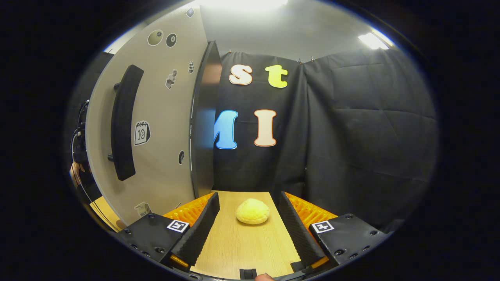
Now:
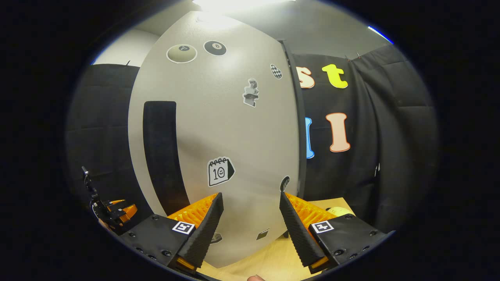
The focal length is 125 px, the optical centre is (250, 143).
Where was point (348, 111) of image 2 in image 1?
[279, 109]
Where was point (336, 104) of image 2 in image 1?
[269, 101]
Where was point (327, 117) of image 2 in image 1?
[256, 112]
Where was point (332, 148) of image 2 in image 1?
[256, 142]
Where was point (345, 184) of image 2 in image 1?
[274, 179]
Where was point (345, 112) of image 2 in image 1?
[275, 110]
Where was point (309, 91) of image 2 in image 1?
[244, 87]
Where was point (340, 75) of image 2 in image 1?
[283, 75]
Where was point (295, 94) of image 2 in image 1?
[195, 86]
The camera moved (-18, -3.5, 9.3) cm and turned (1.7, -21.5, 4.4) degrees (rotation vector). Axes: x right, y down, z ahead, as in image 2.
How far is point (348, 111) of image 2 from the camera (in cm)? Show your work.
Match in image 1: (279, 109)
Lens distortion: too large to triangulate
Estimated depth ≈ 65.0 cm
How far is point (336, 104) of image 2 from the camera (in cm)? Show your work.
Match in image 1: (269, 101)
Lens distortion: too large to triangulate
Estimated depth ≈ 67.8 cm
